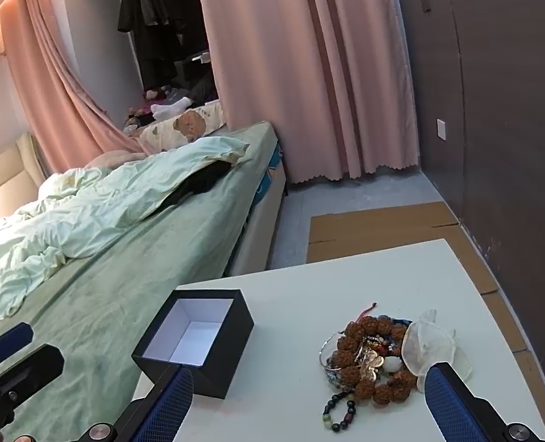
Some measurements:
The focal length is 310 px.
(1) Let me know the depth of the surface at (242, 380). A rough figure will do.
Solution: about 30 cm
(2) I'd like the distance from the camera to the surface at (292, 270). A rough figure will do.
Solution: about 45 cm
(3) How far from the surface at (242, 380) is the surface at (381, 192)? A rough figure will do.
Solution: about 144 cm
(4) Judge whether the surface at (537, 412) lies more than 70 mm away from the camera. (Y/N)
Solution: Y
